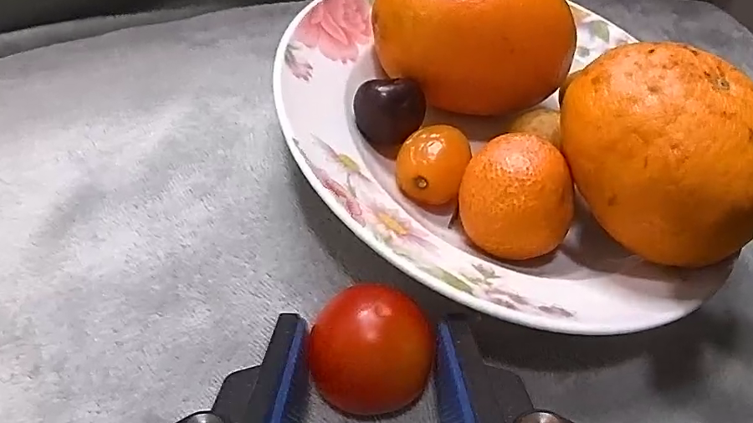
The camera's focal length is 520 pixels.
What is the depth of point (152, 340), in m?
0.126
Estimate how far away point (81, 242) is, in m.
0.141
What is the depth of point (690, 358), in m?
0.142
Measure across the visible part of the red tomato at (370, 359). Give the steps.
Real span ≈ 3.2 cm
Edges: (370, 284), (370, 415)
Apparent span = 415 − 284 = 131 px
